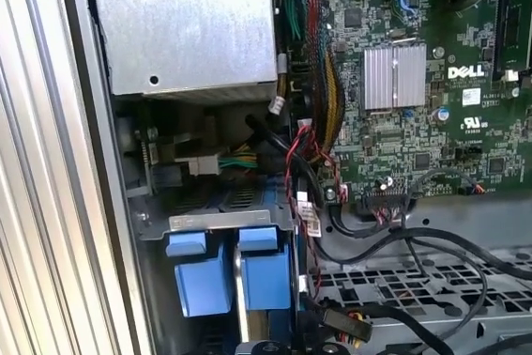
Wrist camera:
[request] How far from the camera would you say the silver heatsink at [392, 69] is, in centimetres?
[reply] Roughly 26.7 cm.
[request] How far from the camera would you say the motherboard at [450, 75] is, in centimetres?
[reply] Roughly 27.3 cm.
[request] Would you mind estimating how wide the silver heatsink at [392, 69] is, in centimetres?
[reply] Maybe 4.5 cm.
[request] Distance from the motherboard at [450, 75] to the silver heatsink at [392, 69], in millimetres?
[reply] Just about 46 mm.
